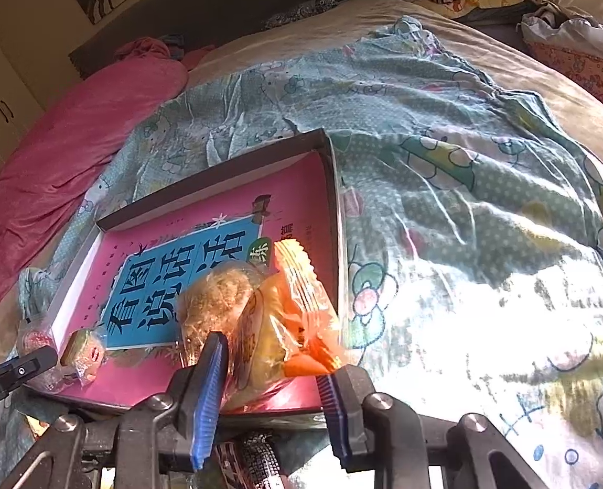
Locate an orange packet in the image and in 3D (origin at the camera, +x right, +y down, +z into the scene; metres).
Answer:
[282,326], at (-0.006, 0.025, 0.095)

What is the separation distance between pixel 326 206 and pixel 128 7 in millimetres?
2376

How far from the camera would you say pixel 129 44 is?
3.607 feet

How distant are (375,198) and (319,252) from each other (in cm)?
6.2

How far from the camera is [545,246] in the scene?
15.1cm

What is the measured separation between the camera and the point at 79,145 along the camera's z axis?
639 millimetres

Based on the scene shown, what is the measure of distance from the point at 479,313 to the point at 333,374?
0.343 feet

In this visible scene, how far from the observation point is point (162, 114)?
601mm

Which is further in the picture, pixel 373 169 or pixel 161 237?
pixel 161 237

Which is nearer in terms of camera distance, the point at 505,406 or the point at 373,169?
the point at 505,406

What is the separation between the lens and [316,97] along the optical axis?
0.432 m

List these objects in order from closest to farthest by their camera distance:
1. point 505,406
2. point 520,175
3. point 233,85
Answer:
point 505,406 < point 520,175 < point 233,85

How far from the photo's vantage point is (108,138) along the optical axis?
696mm

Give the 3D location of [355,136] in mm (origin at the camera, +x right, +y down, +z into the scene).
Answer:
(50, -98, 278)

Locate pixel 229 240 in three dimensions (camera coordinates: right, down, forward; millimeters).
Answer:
(-58, -3, 257)

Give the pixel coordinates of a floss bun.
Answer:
[213,300]

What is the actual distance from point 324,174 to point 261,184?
6.7cm

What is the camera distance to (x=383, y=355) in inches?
6.06

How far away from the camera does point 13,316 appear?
37.0 cm
